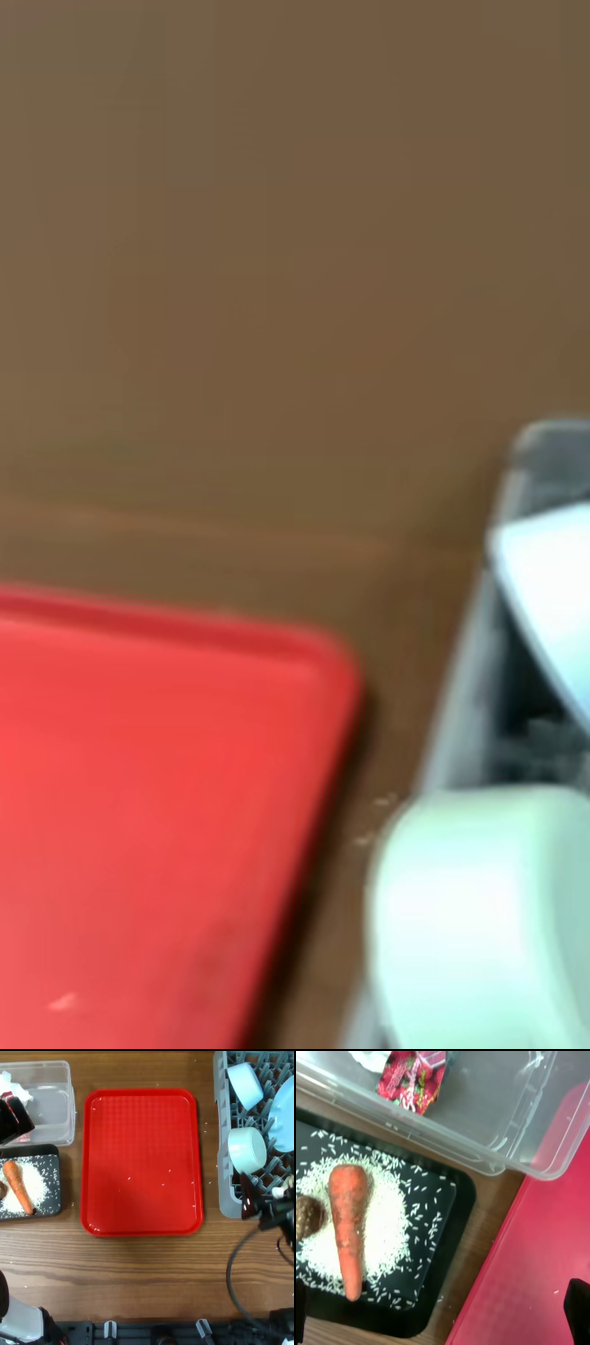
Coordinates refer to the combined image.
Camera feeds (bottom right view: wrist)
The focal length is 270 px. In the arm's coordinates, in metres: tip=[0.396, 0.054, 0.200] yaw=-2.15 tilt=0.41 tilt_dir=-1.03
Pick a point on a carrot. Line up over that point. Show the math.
Carrot: pixel (347, 1235)
Going straight down, the gripper lands at: (403, 1212)
Gap right in the picture ≈ -0.057 m
Gap up in the picture ≈ -0.018 m
Picture right, in the arm's axes = (cos(yaw), sin(yaw)) = (cos(-2.15), sin(-2.15)) = (-0.547, -0.837)
Picture up, in the arm's axes = (-sin(yaw), cos(yaw)) = (0.837, -0.547)
Move = gap right × picture right + gap up × picture up = -0.057 × (-0.547, -0.837) + (-0.018) × (0.837, -0.547) = (0.016, 0.058) m
Target = tip + move = (0.396, 0.054) + (0.016, 0.058) = (0.412, 0.112) m
Length of the move = √(0.016² + 0.058²) = 0.060 m
Lined up before moving (within 0.02 m)? 0.060 ≥ 0.02, so no
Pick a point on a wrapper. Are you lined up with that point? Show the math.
Wrapper: pixel (413, 1080)
Going straight down, the gripper lands at: (403, 1212)
Gap right in the picture ≈ 0.009 m
Gap up in the picture ≈ 0.134 m
Picture right, in the arm's axes = (cos(yaw), sin(yaw)) = (cos(-2.15), sin(-2.15)) = (-0.547, -0.837)
Picture up, in the arm's axes = (-sin(yaw), cos(yaw)) = (0.837, -0.547)
Move = gap right × picture right + gap up × picture up = 0.009 × (-0.547, -0.837) + 0.134 × (0.837, -0.547) = (0.107, -0.081) m
Target = tip + move = (0.396, 0.054) + (0.107, -0.081) = (0.503, -0.027) m
Length of the move = √(0.107² + (-0.081)²) = 0.134 m
Lined up (within 0.02 m)? 0.134 ≥ 0.02, so no
